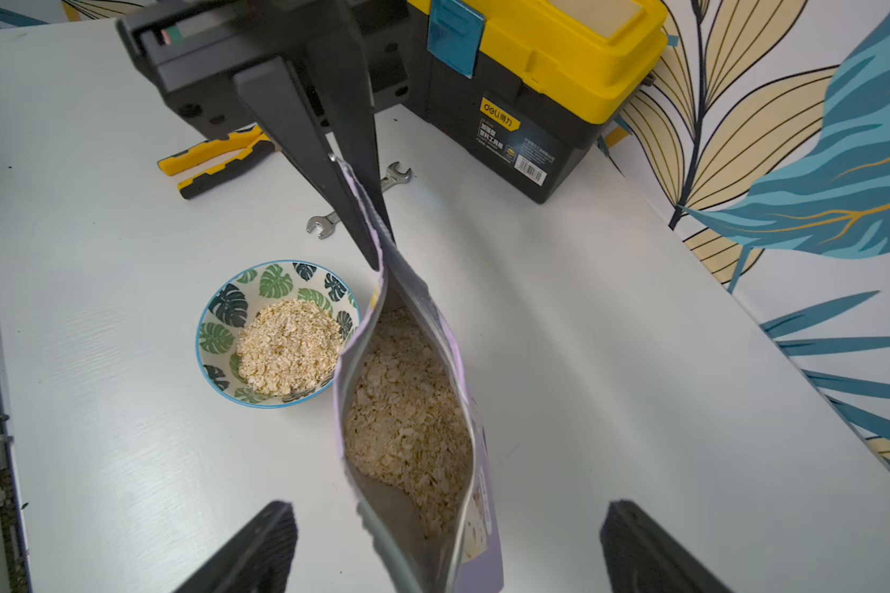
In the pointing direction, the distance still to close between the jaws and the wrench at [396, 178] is 40.6 cm.
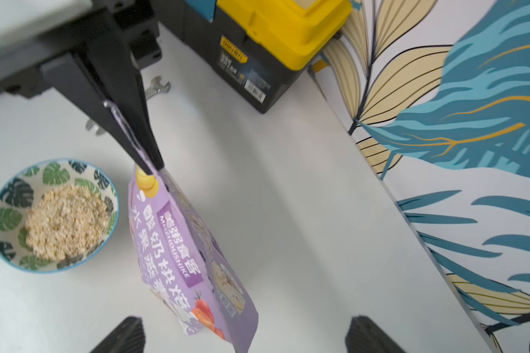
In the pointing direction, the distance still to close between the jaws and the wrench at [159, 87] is 38.8 cm.
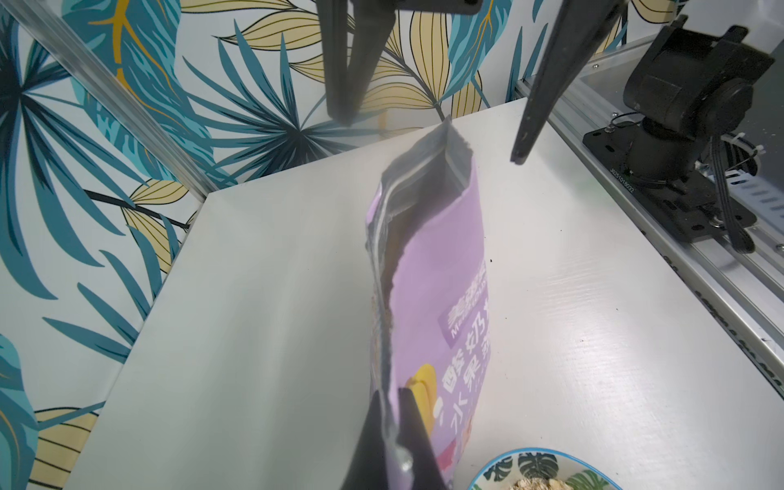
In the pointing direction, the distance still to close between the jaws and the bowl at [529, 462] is 4.4 cm.
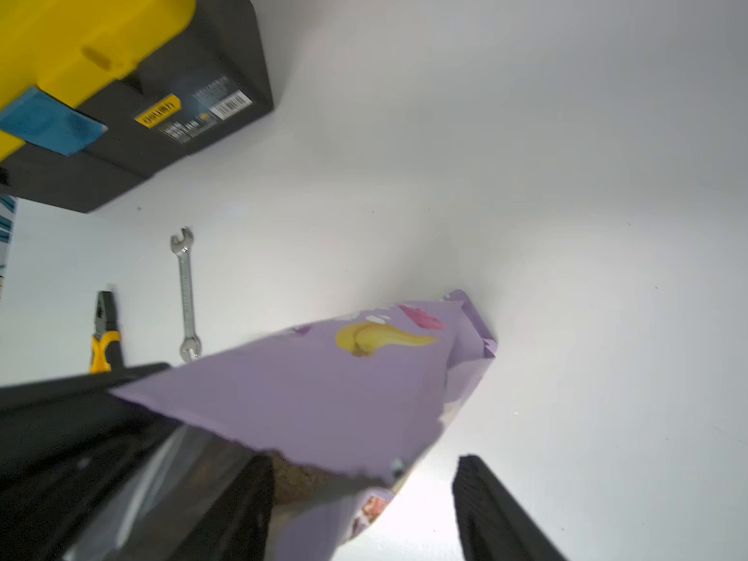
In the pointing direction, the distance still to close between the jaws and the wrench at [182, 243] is 31.5 cm.
